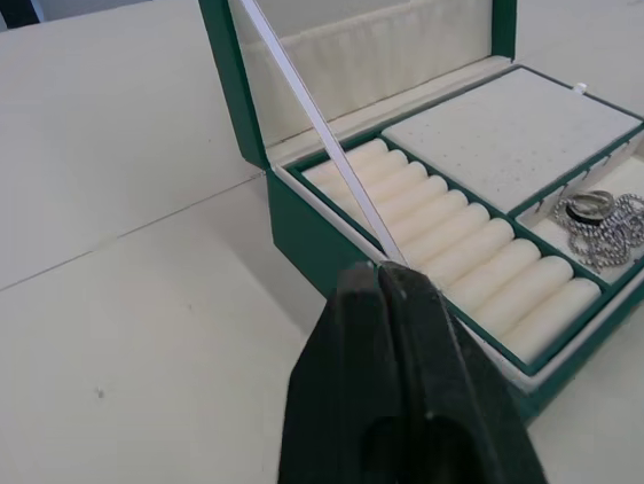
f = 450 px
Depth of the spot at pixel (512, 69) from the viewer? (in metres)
Approximately 0.325 meters.
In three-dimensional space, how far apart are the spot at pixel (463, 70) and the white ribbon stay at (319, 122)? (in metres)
Approximately 0.192 meters.
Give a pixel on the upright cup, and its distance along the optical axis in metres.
I don't see any upright cup in this image.
